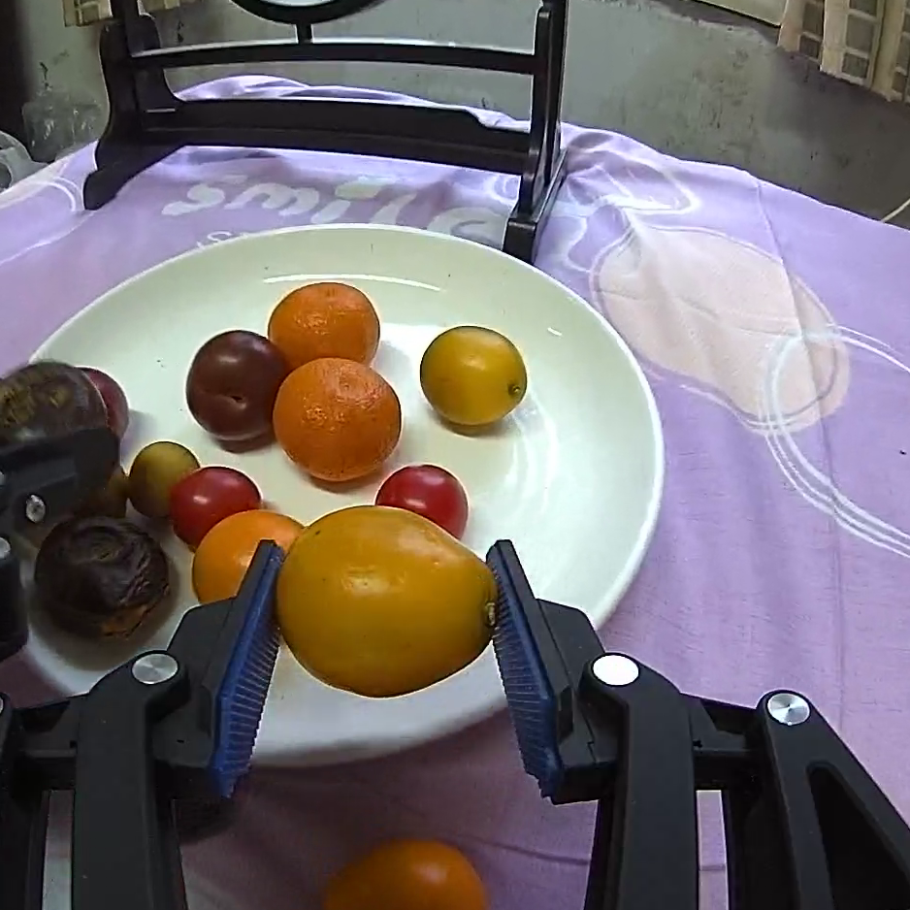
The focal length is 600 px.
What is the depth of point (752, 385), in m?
0.244
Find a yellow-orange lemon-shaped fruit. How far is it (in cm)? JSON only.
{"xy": [386, 598], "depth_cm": 9.7}
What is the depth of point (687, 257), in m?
0.316
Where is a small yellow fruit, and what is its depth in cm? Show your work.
Pixel: (471, 374)
Endpoints: (434, 338), (509, 413)
Size in pixels = sqrt((509 - 434)^2 + (413 - 338)^2) = 106 px
Physical size ≈ 3.9 cm
Depth = focal length * physical size / size in pixels = 600 * 3.9 / 106 = 22.1 cm
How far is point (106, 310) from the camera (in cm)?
26.3
